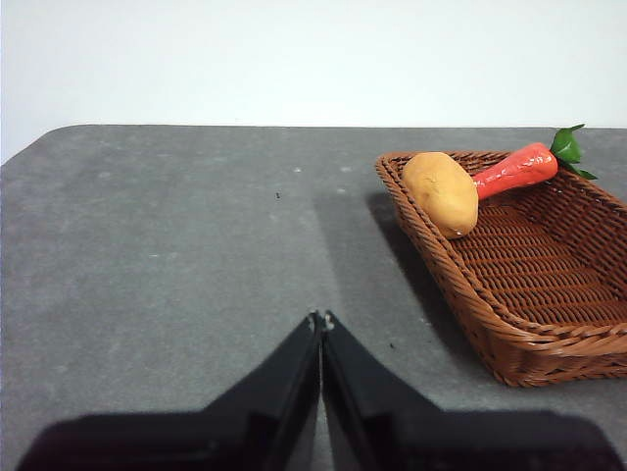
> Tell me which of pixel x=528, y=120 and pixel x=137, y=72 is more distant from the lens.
pixel x=528, y=120
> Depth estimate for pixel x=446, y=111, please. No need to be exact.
0.77 m
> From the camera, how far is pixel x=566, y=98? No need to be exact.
0.79 m
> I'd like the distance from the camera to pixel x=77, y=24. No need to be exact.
0.63 m
